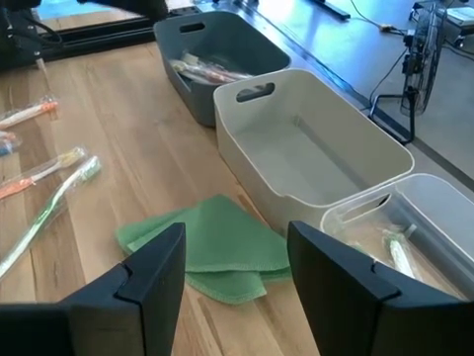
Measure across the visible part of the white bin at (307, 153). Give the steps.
Physical size: about 15.3 cm
Edge pixels: (239, 179), (351, 105)
Size in pixels = sqrt((351 - 239)^2 + (179 - 105)^2) = 134 px
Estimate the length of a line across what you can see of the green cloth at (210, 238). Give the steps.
Physical size: about 9.8 cm
Edge pixels: (188, 282), (231, 200)
Size in pixels = sqrt((231 - 188)^2 + (282 - 200)^2) = 93 px
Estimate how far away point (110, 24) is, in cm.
62.2
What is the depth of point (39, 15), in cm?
69.2
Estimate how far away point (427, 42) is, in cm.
154.6
